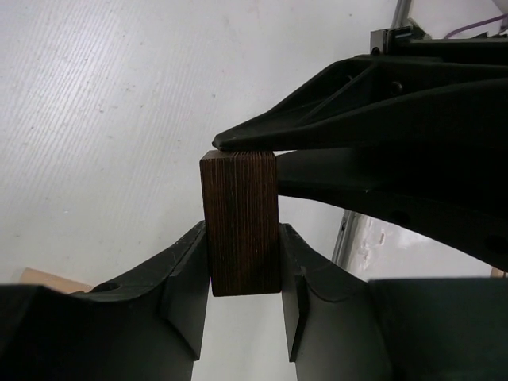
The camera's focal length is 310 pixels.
1. Estimate the actual length of the dark brown block.
Around 0.060 m.
2. Teleop here, how wide is the dark brown block so I can set the jaws?
Around 0.029 m.
3. Please tell me the depth of the dark brown block as seen from the camera.
Around 0.123 m.
